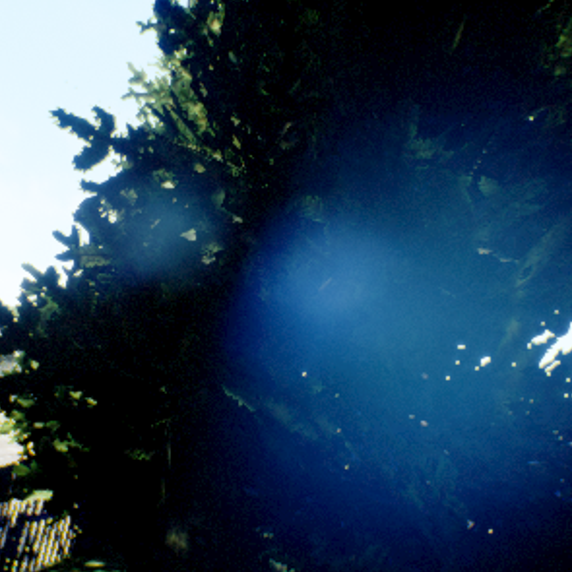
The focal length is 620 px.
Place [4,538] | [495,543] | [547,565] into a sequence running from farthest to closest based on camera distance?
[4,538] → [547,565] → [495,543]

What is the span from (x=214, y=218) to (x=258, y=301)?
0.79 m

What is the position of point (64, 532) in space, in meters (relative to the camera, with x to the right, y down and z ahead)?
(-3.65, 4.04, 10.16)

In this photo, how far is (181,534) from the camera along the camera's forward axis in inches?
137

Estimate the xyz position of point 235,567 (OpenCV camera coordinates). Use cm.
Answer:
(-24, 130, 295)

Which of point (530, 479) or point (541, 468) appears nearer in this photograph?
point (541, 468)

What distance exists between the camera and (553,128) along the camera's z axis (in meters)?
3.64

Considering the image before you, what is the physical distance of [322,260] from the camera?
3284mm

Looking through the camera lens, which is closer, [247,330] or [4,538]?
[247,330]

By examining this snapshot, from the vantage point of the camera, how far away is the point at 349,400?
125 inches

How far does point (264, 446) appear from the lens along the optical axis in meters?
3.39

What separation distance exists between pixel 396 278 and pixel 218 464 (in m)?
1.35

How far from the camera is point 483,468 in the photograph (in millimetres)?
5099

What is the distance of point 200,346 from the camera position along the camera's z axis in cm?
322

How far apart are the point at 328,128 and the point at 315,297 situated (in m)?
0.92

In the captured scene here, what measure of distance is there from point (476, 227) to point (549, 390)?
120 centimetres

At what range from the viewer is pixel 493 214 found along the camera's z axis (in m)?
3.38

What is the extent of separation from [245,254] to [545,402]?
2.21 meters

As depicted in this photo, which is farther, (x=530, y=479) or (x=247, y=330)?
(x=530, y=479)

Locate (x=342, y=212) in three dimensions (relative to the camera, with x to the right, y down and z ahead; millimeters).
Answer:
(222, -300, 2509)

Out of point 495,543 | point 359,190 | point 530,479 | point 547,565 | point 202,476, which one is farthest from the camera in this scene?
point 530,479

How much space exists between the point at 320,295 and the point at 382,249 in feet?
2.71

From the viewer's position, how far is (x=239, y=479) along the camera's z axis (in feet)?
11.1
